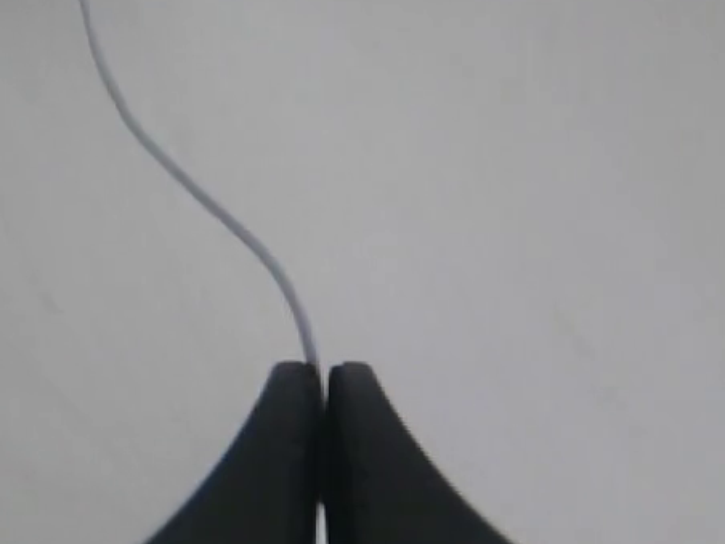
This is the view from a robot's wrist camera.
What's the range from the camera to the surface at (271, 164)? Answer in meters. 0.238
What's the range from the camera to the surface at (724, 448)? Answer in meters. 0.272
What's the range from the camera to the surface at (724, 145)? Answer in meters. 0.277
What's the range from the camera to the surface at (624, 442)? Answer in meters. 0.264
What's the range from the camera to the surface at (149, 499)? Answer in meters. 0.229
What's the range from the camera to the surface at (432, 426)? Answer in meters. 0.249
